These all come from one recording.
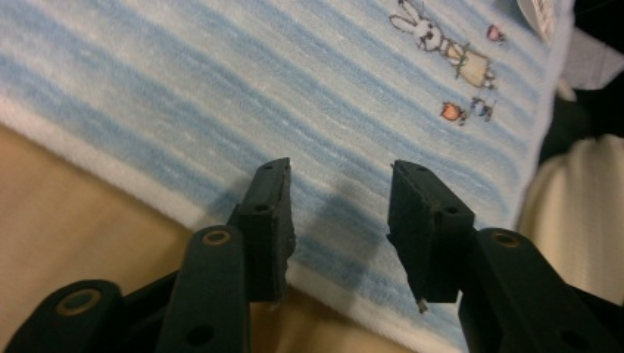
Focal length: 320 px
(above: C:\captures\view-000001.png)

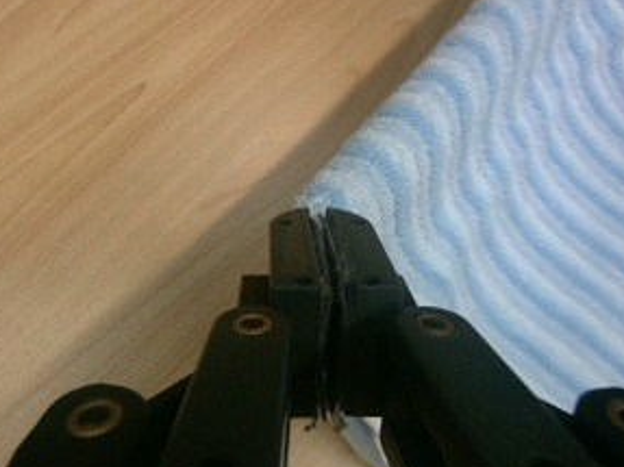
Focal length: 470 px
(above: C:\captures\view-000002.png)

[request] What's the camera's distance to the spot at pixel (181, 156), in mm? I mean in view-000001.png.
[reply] I'd say 112 millimetres.
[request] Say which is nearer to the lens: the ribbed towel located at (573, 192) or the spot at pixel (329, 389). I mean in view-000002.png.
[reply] The spot at pixel (329, 389) is in front.
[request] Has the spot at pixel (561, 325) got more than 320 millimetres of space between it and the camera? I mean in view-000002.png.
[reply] No.
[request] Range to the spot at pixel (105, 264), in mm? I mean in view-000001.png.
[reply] The camera is 95 millimetres from the spot at pixel (105, 264).
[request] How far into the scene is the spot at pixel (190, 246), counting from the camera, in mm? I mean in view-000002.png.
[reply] Approximately 176 millimetres.
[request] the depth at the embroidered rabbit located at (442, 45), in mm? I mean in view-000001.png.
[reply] About 155 millimetres.
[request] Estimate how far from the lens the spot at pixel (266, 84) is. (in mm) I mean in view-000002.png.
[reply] Around 207 millimetres.
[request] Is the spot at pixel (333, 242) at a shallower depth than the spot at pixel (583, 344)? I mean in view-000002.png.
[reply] Yes.
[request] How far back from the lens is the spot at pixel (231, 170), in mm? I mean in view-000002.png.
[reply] 190 millimetres or so.
